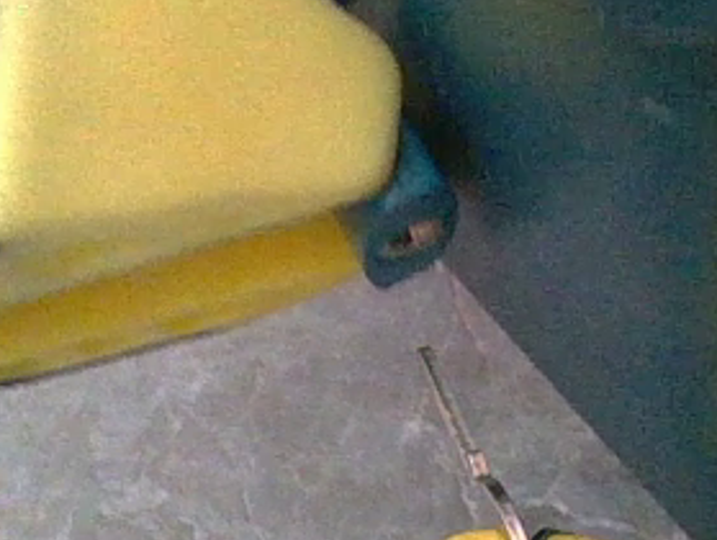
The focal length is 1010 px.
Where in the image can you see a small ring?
(512,525)

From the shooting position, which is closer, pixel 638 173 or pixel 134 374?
pixel 638 173

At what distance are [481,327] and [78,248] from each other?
12.2 centimetres

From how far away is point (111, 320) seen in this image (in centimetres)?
12.6

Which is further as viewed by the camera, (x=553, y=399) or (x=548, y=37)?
(x=553, y=399)

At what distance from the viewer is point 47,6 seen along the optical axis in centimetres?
8.1

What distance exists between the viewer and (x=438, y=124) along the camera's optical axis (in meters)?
0.10

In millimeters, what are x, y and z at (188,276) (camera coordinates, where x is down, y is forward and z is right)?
(1, 124, -19)

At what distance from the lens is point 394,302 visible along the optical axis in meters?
0.22

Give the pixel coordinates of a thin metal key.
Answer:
(476, 461)

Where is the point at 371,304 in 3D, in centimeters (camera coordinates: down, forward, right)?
(0.7, 22.4, 0.3)

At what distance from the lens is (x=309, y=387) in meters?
0.22

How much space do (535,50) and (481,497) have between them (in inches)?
4.80

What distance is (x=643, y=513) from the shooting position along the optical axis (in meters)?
0.15

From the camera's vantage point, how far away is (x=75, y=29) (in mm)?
82

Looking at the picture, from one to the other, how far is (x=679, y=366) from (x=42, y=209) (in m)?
0.05

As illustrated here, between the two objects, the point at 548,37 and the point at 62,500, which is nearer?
the point at 548,37

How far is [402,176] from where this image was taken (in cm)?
9.9
